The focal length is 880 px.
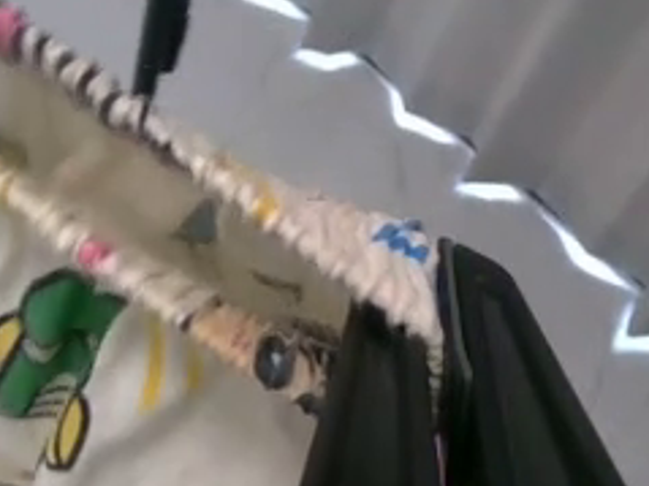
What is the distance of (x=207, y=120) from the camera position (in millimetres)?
1521

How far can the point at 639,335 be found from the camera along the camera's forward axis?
1504 millimetres

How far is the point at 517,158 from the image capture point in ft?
5.143

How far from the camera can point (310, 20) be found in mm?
1659

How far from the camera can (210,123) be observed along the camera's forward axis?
1518 mm

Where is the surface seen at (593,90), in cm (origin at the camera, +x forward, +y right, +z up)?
(143.6, 44.0, 24.7)

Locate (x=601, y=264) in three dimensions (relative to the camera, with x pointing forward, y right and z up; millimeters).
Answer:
(1580, 504, -40)

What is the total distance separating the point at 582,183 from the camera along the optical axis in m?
1.543

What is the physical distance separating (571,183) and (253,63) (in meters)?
0.616

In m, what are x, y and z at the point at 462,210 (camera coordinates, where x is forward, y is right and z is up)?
(1.570, 0.249, 0.057)

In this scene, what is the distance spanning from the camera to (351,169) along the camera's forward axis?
1551 mm

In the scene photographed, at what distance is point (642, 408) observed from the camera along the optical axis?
55.72 inches

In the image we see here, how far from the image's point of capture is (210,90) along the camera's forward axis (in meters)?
1.565
